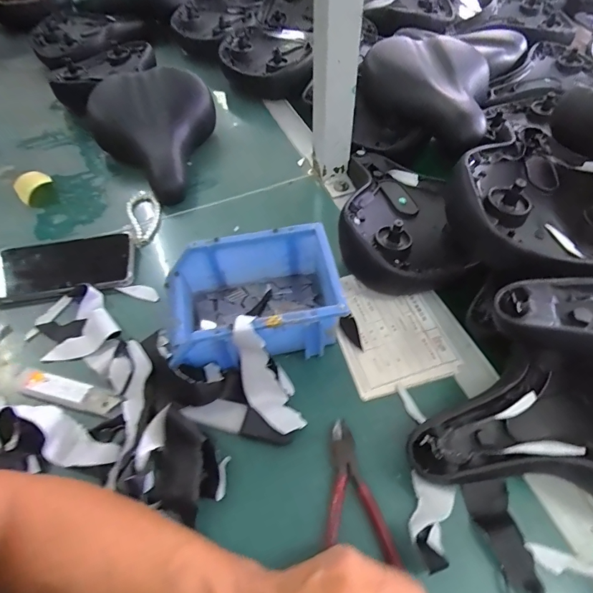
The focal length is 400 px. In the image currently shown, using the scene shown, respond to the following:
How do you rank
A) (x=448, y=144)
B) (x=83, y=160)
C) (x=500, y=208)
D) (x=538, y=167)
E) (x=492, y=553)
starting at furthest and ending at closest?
(x=83, y=160), (x=448, y=144), (x=538, y=167), (x=500, y=208), (x=492, y=553)

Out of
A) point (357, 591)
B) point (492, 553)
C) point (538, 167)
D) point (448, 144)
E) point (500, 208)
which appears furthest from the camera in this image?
point (448, 144)

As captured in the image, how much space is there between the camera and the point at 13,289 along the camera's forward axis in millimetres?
484

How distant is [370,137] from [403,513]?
0.54m

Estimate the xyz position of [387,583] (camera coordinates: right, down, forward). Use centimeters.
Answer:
(5.6, 17.7, 24.7)

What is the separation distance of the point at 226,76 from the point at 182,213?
1.250ft

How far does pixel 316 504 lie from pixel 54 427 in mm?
250

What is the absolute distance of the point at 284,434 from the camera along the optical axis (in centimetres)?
35.9

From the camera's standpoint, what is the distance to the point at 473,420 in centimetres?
33.1

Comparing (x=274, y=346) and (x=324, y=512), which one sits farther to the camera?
(x=274, y=346)

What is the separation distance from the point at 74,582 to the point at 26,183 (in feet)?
1.82

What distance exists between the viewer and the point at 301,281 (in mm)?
473

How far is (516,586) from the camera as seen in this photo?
0.29 metres

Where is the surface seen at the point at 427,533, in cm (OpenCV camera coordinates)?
(10.4, 18.6, 31.6)

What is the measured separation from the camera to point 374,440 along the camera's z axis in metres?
0.36

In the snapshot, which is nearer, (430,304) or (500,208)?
(500,208)

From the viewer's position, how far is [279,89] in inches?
29.46

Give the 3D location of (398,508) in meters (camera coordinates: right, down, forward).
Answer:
(0.085, 0.176, 0.334)

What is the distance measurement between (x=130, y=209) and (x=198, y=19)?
2.135ft

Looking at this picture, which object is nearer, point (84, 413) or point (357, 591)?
point (357, 591)

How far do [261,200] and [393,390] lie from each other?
349 millimetres

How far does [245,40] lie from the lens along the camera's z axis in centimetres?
80.0

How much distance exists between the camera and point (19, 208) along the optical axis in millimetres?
597
